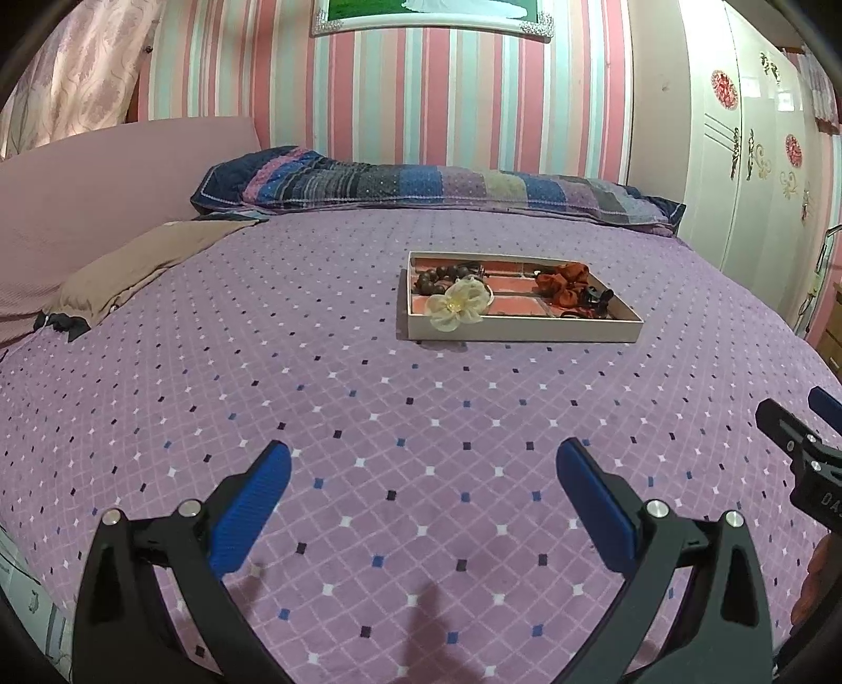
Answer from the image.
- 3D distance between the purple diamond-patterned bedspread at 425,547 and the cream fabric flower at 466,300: 26.5 cm.
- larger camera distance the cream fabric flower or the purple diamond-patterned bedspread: The cream fabric flower.
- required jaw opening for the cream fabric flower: 4.6 cm.
